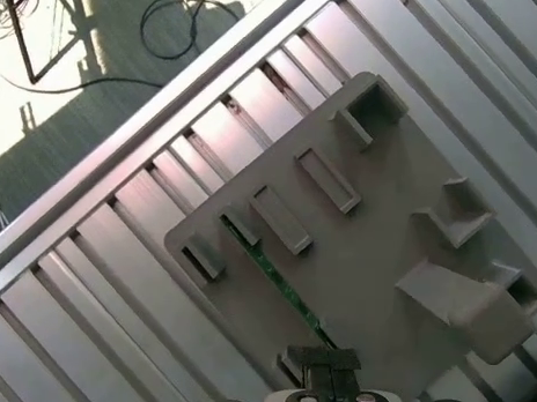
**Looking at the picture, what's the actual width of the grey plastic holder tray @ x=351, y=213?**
0.202 m.

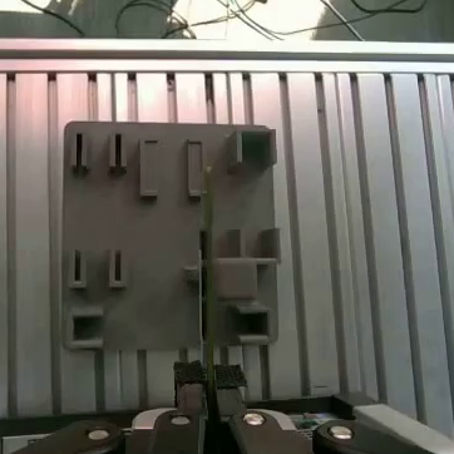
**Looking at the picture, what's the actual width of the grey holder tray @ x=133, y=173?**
0.202 m.

